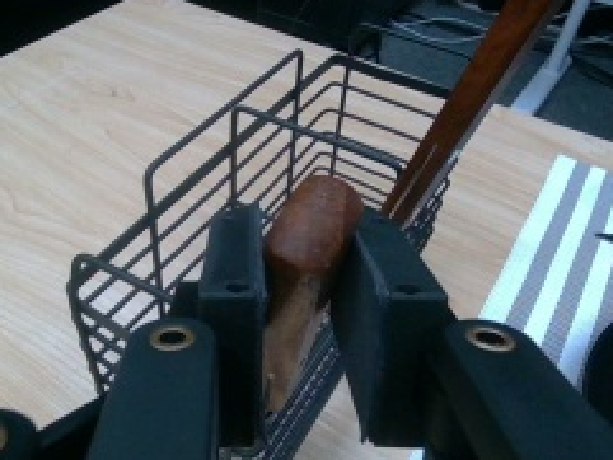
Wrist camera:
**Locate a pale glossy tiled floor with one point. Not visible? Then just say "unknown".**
unknown

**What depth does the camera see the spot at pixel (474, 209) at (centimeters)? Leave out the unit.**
42.5

